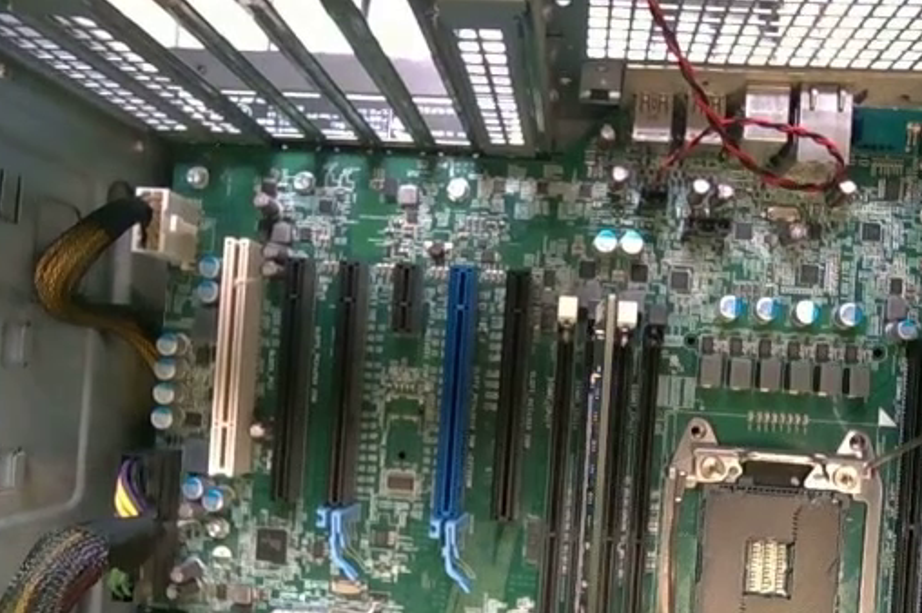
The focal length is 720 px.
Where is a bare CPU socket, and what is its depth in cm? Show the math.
Position in the image: (768, 561)
Opposite edges: (701, 567), (837, 575)
Span in the image = √((837 − 701)² + (575 − 567)²) = 136 px
Real span ≈ 4.9 cm
Depth = focal length × real span ÷ span in the image = 720 × 4.9 ÷ 136 = 25.9 cm
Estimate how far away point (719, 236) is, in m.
0.259
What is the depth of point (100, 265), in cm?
24.9
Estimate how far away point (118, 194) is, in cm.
25.3
